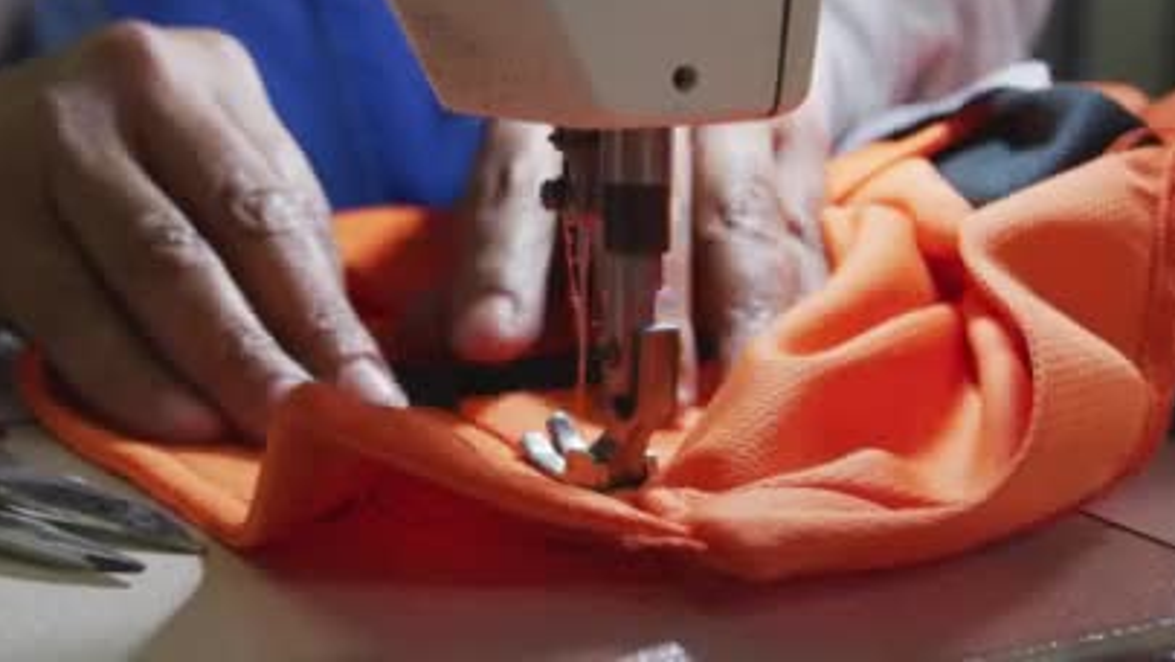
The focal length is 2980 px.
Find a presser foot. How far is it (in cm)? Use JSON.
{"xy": [584, 457], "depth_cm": 66.3}
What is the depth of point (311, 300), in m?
0.74
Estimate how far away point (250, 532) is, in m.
0.64
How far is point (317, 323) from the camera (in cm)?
73.6
